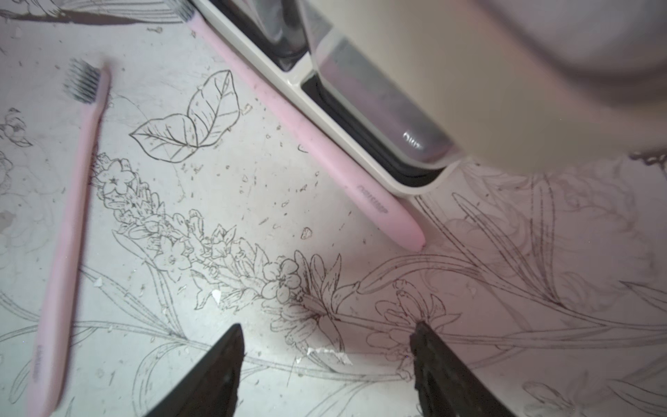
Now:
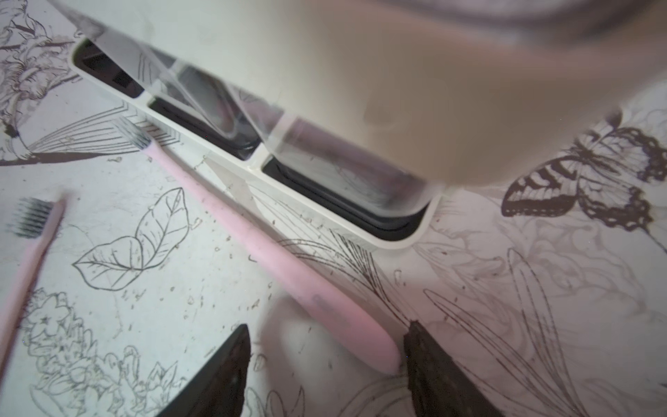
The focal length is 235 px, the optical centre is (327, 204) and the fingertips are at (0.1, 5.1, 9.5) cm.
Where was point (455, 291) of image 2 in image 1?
[480, 197]
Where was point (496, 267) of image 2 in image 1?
[520, 182]
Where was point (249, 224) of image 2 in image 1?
[301, 116]
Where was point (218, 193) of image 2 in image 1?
[269, 82]
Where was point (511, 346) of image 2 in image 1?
[514, 244]
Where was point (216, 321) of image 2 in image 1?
[269, 198]
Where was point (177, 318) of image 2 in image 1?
[233, 192]
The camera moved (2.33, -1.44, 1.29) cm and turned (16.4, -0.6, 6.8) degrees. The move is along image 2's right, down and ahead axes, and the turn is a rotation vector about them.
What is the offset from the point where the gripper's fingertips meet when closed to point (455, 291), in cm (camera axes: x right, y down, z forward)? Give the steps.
Same point in image 1: (480, 197)
Lens distortion: small, but non-square pixels can throw off triangulation
Depth by eye ≈ 10.2 cm
Right of the camera ≈ 5.6 cm
Down from the camera ≈ 3.5 cm
From the fingertips = (right, down, depth) - fingertips = (5.6, 3.5, 10.2) - (0.1, 5.1, 9.5) = (5.5, -1.6, 0.7) cm
Between the fingers? no
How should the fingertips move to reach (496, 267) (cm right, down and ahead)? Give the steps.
Same point in image 1: (520, 182)
Lens distortion: small, but non-square pixels can throw off triangulation
Depth by eye ≈ 10.3 cm
Right of the camera ≈ 7.4 cm
Down from the camera ≈ 2.6 cm
From the fingertips = (right, down, depth) - fingertips = (7.4, 2.6, 10.3) - (0.1, 5.1, 9.5) = (7.3, -2.5, 0.8) cm
Between the fingers? no
